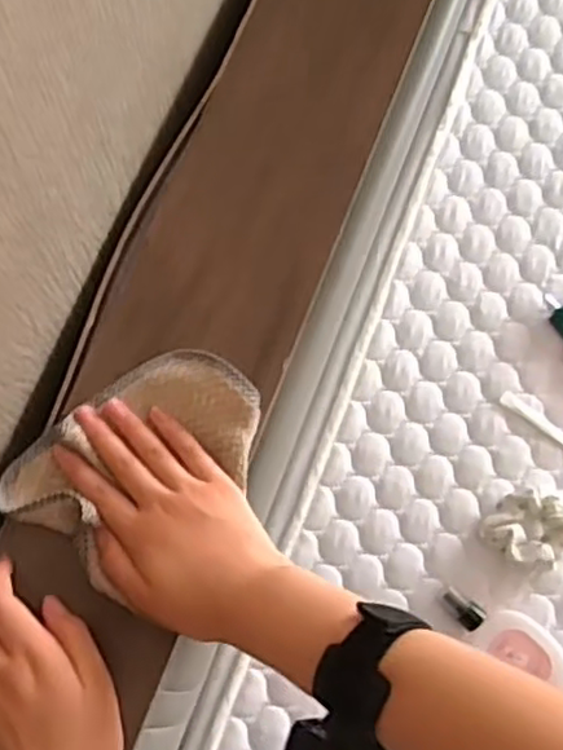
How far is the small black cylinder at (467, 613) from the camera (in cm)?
70.2
